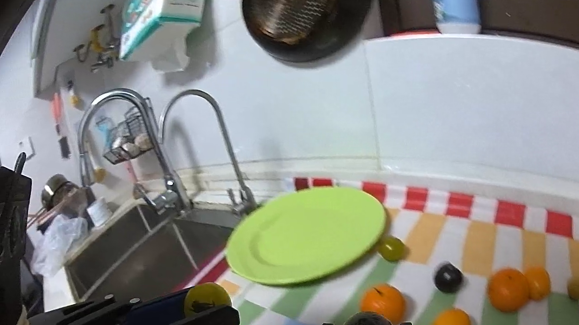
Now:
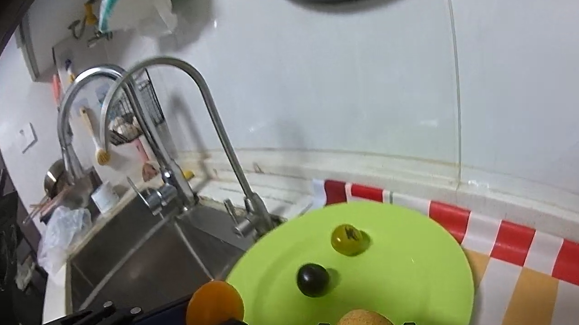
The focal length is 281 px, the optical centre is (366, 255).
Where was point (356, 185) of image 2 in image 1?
[315, 179]
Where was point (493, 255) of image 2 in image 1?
[402, 207]
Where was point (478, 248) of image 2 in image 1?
[393, 205]
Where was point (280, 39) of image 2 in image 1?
[266, 83]
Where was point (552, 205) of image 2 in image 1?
[439, 173]
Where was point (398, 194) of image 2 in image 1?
[342, 180]
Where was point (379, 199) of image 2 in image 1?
[330, 185]
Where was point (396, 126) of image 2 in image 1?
[339, 137]
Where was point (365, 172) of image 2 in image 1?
[321, 170]
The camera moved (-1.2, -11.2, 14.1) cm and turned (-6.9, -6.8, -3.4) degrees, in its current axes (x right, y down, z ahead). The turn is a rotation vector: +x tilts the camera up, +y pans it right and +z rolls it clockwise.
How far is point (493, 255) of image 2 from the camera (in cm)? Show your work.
In image 1: (402, 207)
Lens distortion: too large to triangulate
Estimated depth ≈ 24.6 cm
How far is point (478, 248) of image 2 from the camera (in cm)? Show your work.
In image 1: (393, 205)
Lens distortion: too large to triangulate
Estimated depth ≈ 25.3 cm
